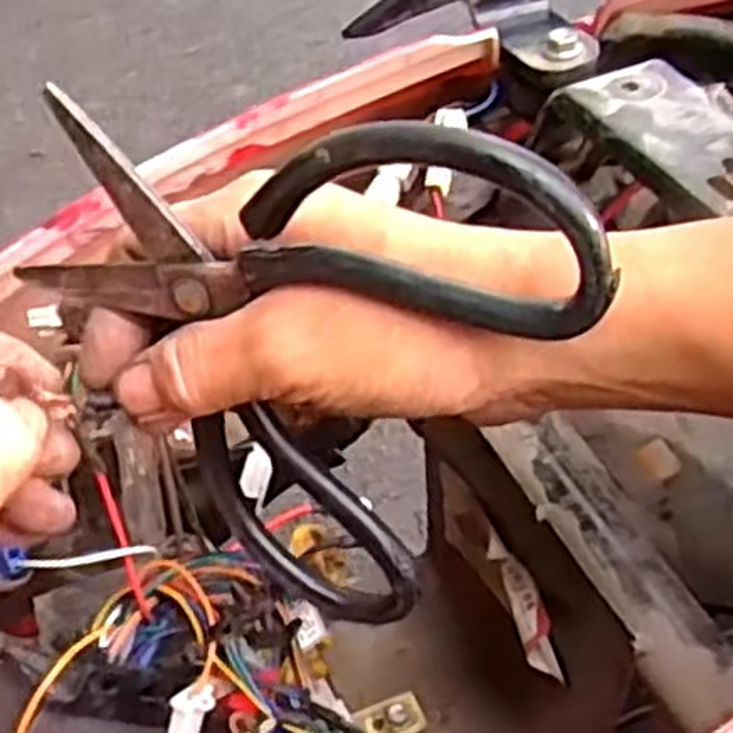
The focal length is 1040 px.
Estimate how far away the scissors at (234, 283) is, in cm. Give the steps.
Opposite edges: (15, 276), (618, 276)
True span across the view ≈ 16.8 cm
Span in pixels = 618 - 15 = 603 px
Distance from the camera = focal length · true span / span in pixels = 1040 · 16.8 / 603 = 29.0 cm
